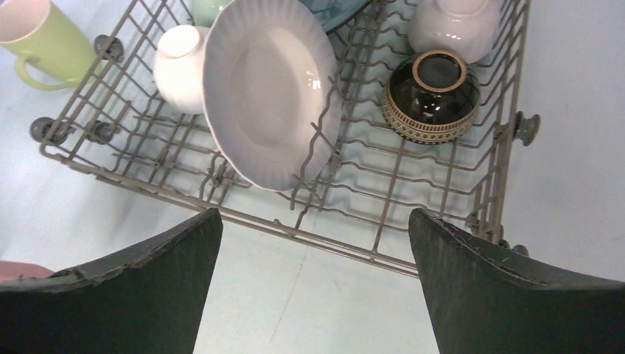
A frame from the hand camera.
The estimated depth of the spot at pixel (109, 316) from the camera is 7.0 centimeters.
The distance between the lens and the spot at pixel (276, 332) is 32.3 centimeters.
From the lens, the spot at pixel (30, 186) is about 42.0 centimeters away.
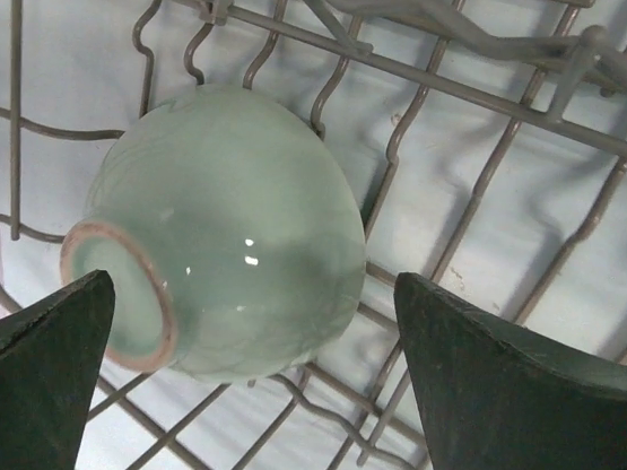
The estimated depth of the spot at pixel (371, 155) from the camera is 17.2 centimeters.
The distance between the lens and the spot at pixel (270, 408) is 23.9 centimeters.
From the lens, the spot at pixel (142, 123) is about 16.3 centimeters away.
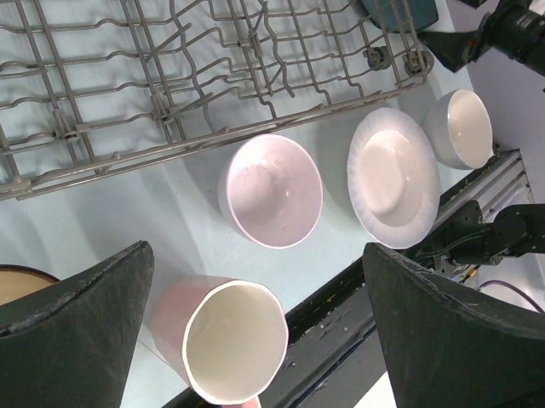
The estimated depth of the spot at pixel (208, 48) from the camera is 37.5 centimeters.
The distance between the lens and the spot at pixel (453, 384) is 8.1 centimeters.
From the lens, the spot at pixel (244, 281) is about 25.5 centimeters away.
